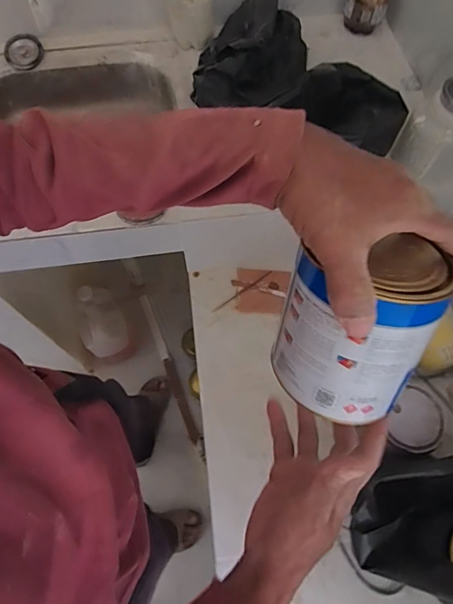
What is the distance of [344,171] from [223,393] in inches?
23.20

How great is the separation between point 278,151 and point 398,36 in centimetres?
86.8

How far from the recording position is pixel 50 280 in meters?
1.184

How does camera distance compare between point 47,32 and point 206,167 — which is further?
point 47,32

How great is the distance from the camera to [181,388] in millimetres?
1443

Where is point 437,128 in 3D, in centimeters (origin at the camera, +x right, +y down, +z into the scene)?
(32.4, -27.1, 62.7)

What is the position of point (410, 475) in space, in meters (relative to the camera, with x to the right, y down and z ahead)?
(0.226, 0.206, 0.557)

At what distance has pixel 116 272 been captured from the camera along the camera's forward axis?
1.477 meters

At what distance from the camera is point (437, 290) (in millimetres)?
268

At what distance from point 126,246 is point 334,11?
0.680 meters

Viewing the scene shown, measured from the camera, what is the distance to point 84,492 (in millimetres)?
376

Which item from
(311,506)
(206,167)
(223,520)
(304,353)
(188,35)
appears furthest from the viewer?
(188,35)

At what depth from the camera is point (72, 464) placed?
1.193 feet

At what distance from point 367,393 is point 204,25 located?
0.793 metres

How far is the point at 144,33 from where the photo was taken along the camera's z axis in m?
0.848

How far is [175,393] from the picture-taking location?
1455 millimetres

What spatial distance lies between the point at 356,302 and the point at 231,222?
488 millimetres

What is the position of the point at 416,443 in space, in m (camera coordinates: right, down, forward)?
(0.262, 0.189, 0.624)

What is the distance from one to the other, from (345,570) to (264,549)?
37.8cm

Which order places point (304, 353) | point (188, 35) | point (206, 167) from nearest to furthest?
point (206, 167) < point (304, 353) < point (188, 35)

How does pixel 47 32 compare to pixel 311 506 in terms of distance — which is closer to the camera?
pixel 311 506

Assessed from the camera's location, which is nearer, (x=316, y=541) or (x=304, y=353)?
(x=304, y=353)

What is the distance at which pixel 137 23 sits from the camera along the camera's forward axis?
2.747ft
